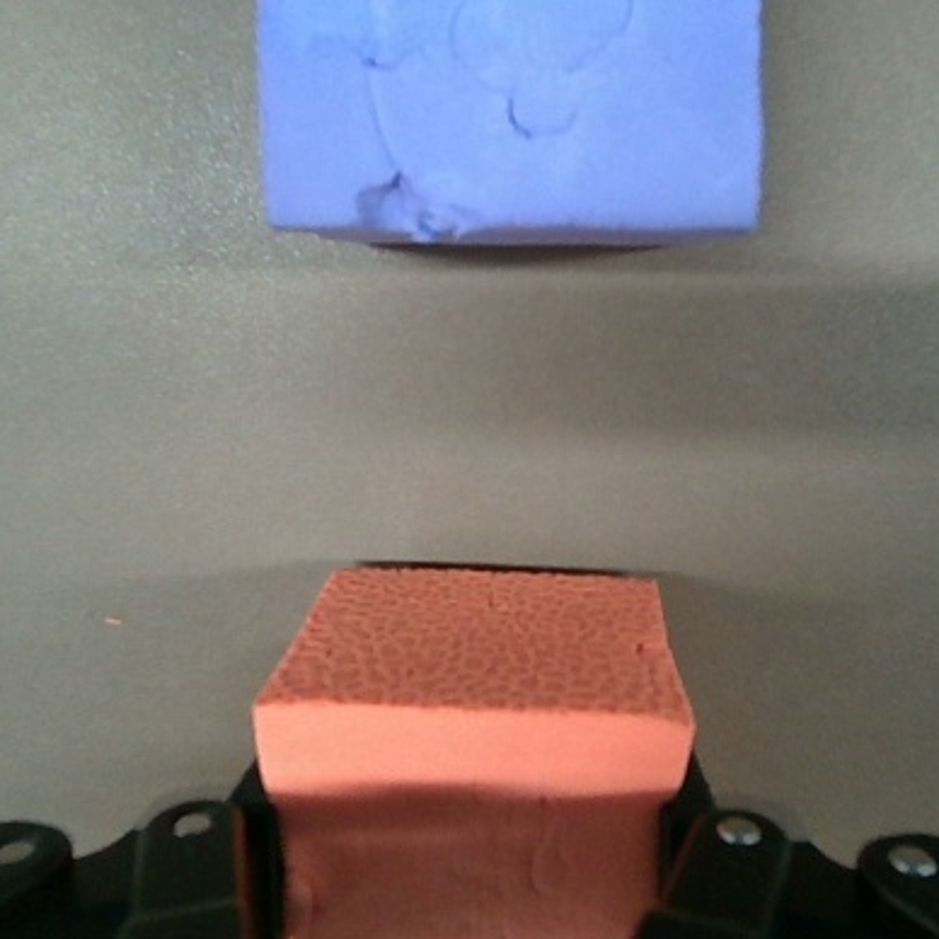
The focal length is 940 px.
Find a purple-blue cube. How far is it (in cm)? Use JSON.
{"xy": [509, 30], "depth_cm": 10.9}
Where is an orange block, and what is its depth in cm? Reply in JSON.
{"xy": [477, 707], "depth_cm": 12.3}
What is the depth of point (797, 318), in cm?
17.3
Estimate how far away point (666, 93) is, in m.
0.110
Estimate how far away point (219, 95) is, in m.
0.166
